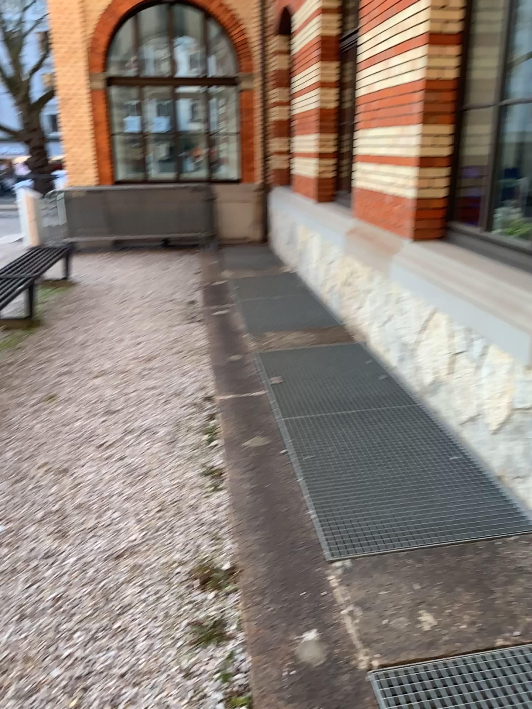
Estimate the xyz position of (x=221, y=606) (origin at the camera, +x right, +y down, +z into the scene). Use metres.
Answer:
(-0.16, 0.97, 2.19)

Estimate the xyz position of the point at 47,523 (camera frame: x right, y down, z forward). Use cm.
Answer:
(-100, 81, 269)

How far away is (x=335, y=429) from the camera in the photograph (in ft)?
11.3

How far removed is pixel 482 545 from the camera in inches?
94.6

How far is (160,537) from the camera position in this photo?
8.50ft

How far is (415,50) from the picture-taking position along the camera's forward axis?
4.22m

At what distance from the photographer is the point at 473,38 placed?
3.88m

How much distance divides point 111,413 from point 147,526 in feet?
4.27

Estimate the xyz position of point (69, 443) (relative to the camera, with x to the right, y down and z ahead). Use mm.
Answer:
(-1140, 562, 3422)

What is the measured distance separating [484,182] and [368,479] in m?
2.22

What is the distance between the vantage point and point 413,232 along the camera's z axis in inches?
173

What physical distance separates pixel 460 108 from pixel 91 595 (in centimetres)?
378

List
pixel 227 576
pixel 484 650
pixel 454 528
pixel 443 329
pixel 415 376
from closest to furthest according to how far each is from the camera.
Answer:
pixel 484 650
pixel 227 576
pixel 454 528
pixel 443 329
pixel 415 376

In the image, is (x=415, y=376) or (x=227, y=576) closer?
(x=227, y=576)

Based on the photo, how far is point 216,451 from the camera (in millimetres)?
3303

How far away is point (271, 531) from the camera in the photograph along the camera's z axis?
2.59 metres

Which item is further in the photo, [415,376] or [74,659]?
[415,376]

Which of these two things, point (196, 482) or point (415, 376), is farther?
point (415, 376)

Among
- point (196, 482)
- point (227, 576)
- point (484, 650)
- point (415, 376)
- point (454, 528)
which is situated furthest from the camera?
point (415, 376)

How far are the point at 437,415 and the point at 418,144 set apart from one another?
203 cm

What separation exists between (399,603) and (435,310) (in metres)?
2.21

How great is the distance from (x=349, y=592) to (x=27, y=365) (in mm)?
3420

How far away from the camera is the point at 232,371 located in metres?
4.43
